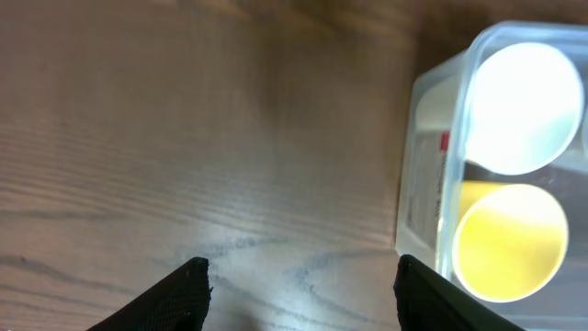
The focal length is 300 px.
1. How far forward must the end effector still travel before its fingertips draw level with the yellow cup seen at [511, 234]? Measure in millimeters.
It's 103 mm.
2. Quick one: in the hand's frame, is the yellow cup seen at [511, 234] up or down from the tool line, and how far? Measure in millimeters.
The gripper should go 69 mm down.
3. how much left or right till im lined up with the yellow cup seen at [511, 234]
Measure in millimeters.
That's 159 mm right.
